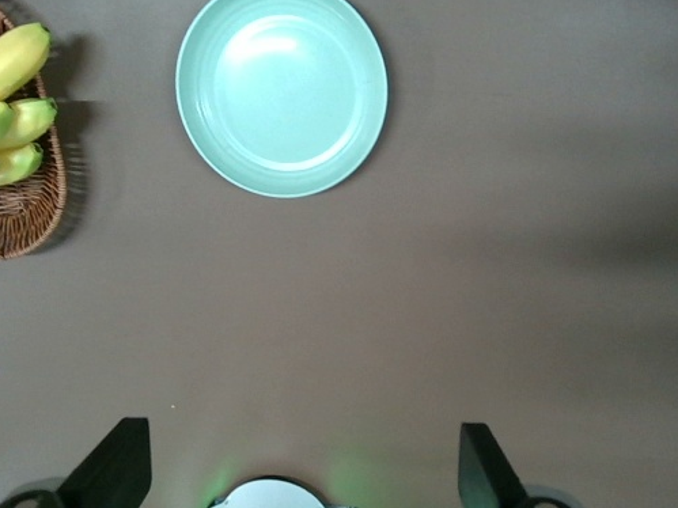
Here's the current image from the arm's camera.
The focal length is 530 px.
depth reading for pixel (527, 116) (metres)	0.498
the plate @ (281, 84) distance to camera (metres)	0.504
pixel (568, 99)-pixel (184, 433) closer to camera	pixel (568, 99)
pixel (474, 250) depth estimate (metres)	0.549
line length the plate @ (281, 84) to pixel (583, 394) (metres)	0.473
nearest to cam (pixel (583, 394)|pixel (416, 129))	pixel (416, 129)
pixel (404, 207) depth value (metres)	0.539
